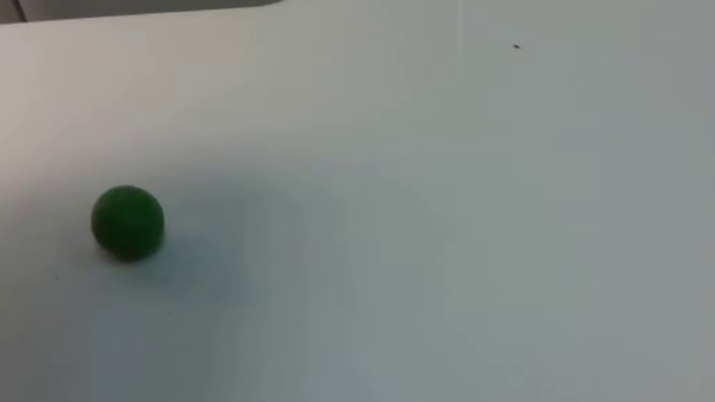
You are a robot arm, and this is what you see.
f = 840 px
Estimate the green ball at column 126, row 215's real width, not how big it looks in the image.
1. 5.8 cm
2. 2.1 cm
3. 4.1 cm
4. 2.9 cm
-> 3. 4.1 cm
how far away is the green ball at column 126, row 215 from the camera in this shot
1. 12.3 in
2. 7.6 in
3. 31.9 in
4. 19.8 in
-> 4. 19.8 in
